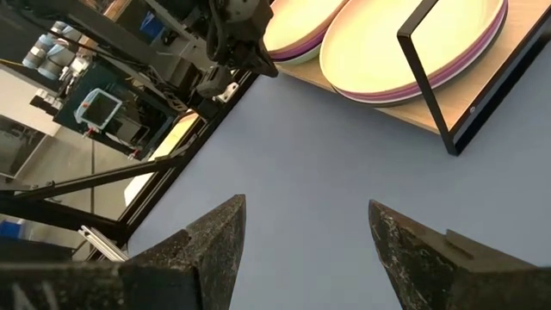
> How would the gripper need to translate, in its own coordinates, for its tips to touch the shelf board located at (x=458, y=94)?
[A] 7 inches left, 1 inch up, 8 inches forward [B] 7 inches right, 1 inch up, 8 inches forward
[B] 7 inches right, 1 inch up, 8 inches forward
